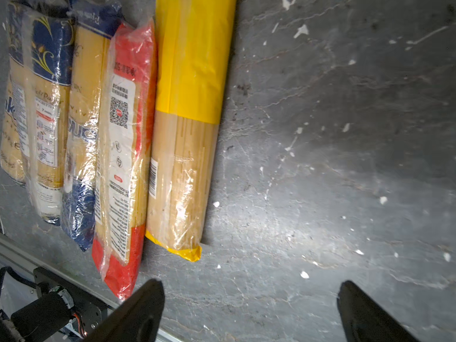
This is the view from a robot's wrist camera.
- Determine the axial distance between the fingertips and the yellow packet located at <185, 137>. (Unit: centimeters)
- 11.5 cm
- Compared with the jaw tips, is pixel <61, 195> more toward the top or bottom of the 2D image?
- top
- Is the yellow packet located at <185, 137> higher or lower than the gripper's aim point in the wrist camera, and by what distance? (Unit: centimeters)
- 3.6 cm up
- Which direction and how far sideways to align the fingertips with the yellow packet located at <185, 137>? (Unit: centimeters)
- 5.8 cm left
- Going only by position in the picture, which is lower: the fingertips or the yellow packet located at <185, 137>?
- the fingertips
